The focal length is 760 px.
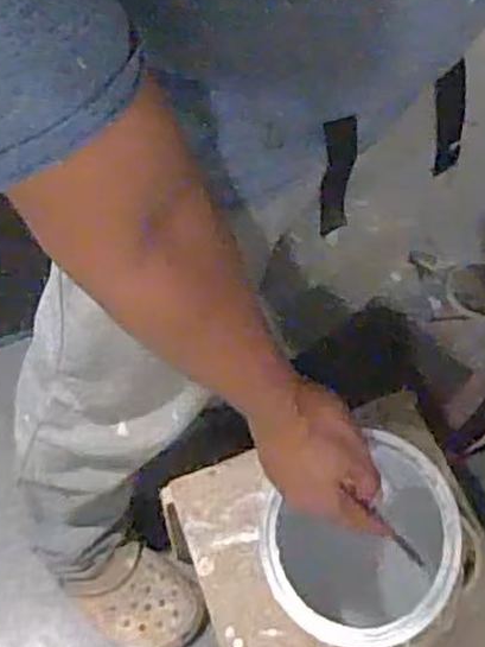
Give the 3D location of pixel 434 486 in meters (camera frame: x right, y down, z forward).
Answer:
(0.162, 0.129, 0.669)

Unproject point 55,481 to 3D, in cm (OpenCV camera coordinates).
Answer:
(-21.2, 17.0, 94.1)

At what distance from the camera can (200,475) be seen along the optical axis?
0.926 meters

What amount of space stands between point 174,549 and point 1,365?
0.453 meters

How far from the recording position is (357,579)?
865mm

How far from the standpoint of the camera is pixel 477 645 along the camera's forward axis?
0.851m

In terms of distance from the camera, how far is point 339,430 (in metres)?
0.589

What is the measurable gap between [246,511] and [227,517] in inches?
0.86

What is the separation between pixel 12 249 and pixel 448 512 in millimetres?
744

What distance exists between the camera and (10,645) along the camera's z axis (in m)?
1.162

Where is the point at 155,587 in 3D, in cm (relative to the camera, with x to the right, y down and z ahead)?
(-11.3, 33.9, 112.8)

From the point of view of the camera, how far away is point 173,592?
1135 millimetres

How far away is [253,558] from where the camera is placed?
881 mm

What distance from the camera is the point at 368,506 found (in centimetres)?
63.3

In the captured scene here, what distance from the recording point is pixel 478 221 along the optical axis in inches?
55.22

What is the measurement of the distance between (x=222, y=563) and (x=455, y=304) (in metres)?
0.700

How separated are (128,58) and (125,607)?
0.961 m
